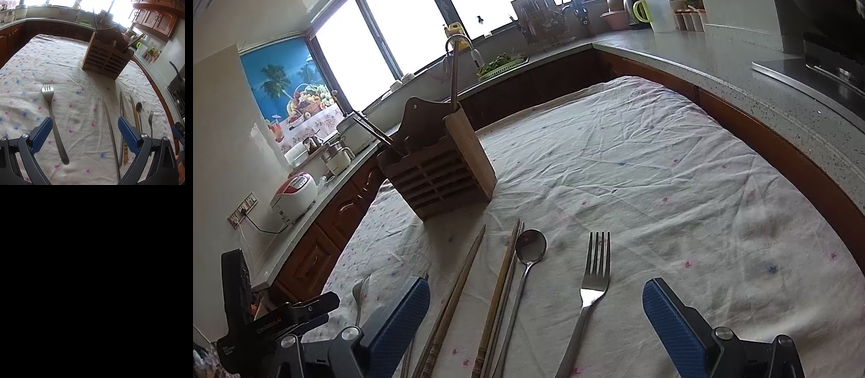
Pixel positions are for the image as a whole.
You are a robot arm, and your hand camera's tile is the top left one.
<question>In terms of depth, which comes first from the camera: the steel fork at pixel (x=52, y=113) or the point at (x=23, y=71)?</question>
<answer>The steel fork at pixel (x=52, y=113)</answer>
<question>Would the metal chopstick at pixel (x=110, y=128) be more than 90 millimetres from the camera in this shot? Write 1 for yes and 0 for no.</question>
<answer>1</answer>
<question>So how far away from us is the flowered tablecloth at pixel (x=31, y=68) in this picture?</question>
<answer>212 millimetres</answer>
